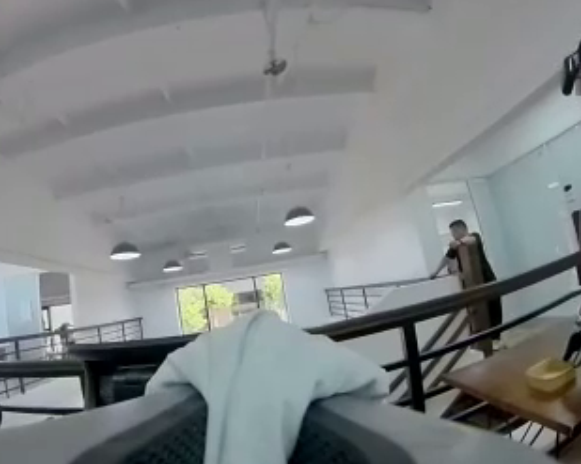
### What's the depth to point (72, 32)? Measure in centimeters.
186.2 centimeters

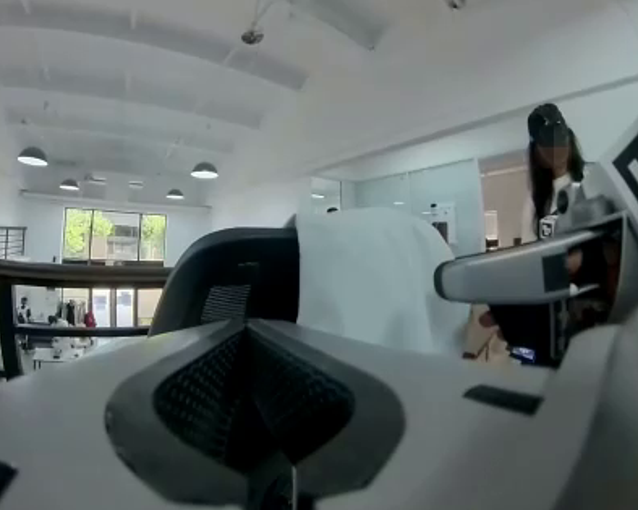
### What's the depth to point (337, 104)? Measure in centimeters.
322.2 centimeters

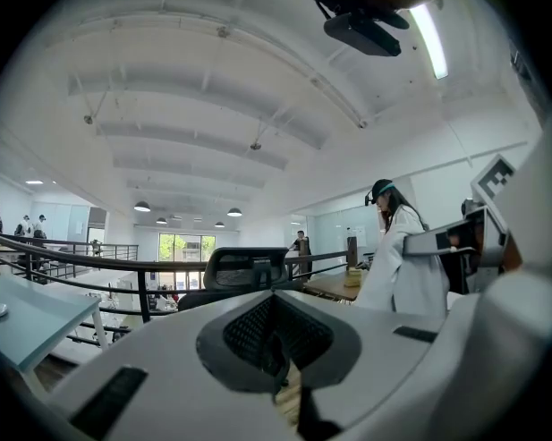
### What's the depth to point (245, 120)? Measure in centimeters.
253.1 centimeters

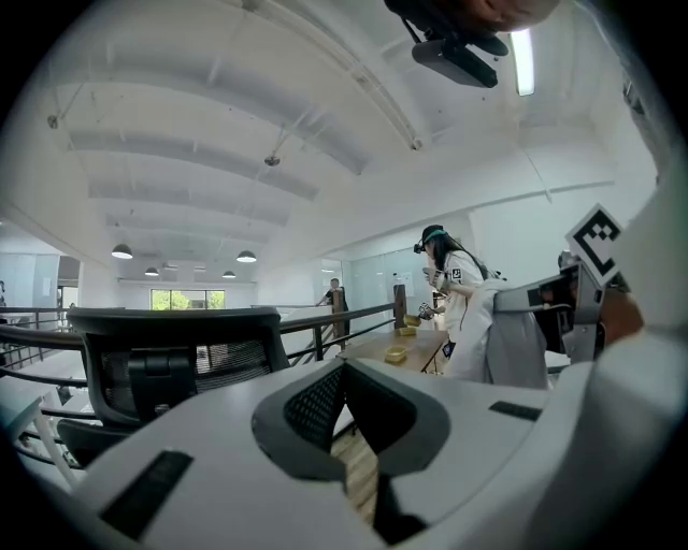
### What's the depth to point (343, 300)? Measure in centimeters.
370.4 centimeters

